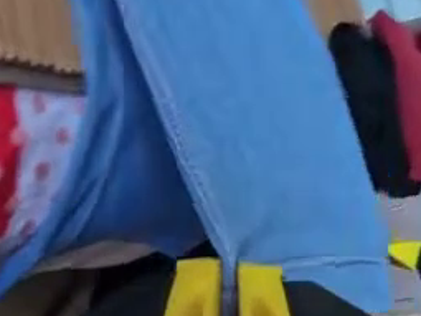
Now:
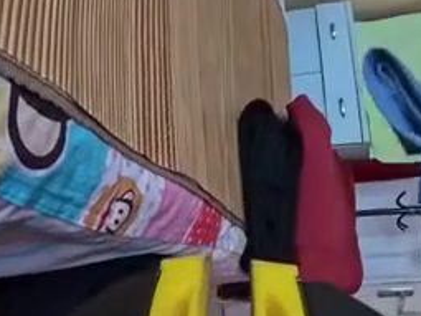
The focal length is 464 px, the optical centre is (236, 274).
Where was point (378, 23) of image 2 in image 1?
out of view
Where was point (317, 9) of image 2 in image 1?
out of view
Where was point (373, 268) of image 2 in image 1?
out of view
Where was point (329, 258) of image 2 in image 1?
out of view
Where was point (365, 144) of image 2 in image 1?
out of view
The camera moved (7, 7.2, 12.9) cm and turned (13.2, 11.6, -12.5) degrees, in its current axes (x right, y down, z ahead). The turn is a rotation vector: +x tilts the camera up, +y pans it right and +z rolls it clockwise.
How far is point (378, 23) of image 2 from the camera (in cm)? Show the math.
In image 1: out of view, so can't triangulate
Depth ≈ 223.6 cm
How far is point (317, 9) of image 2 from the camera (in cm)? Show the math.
In image 1: out of view, so can't triangulate
Depth ≈ 219.2 cm
